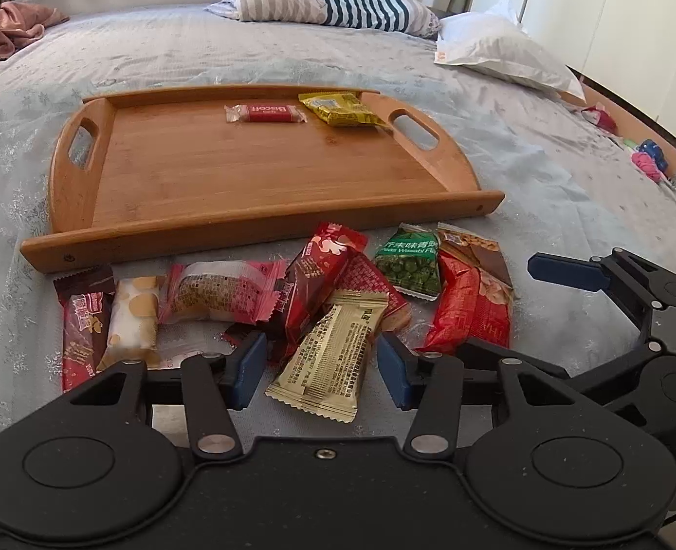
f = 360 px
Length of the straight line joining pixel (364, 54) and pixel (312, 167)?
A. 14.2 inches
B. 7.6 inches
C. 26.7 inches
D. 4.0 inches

C. 26.7 inches

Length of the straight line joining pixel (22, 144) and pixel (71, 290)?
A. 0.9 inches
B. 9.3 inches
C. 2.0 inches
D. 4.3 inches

B. 9.3 inches

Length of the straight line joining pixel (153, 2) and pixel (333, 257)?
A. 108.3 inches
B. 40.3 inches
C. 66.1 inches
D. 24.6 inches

C. 66.1 inches

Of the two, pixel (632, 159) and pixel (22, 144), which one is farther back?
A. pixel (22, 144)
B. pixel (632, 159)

B. pixel (632, 159)

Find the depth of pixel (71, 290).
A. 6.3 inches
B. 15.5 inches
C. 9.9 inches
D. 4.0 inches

A. 6.3 inches

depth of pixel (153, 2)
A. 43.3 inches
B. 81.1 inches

A. 43.3 inches

